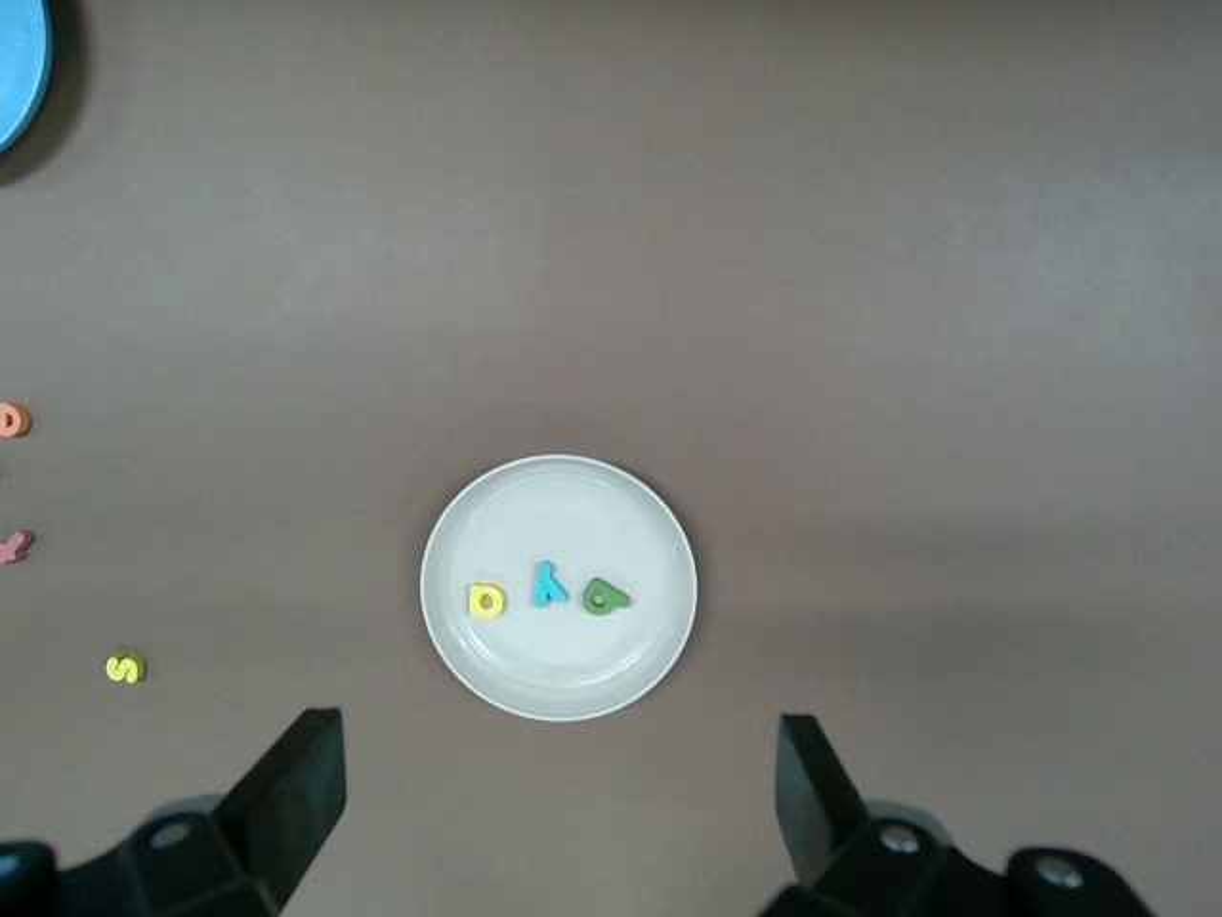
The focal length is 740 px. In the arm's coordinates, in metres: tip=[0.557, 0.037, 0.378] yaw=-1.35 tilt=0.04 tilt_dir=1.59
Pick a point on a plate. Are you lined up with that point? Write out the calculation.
Plate: pixel (558, 572)
Spot straight below the gripper: (614, 487)
Offset right in the picture ≈ -0.042 m
Offset up in the picture ≈ -0.063 m
Picture right, in the arm's axes = (cos(yaw), sin(yaw)) = (cos(-1.35), sin(-1.35)) = (0.219, -0.976)
Picture up, in the arm's axes = (-sin(yaw), cos(yaw)) = (0.976, 0.219)
Move = offset right × picture right + offset up × picture up = -0.042 × (0.219, -0.976) + (-0.063) × (0.976, 0.219) = (-0.071, 0.027) m
Goal = tip + move = (0.557, 0.037) + (-0.071, 0.027) = (0.486, 0.064) m
Length of the move = √((-0.071)² + 0.027²) = 0.076 m
Lined up (within 0.02 m)? 0.076 ≥ 0.02, so no
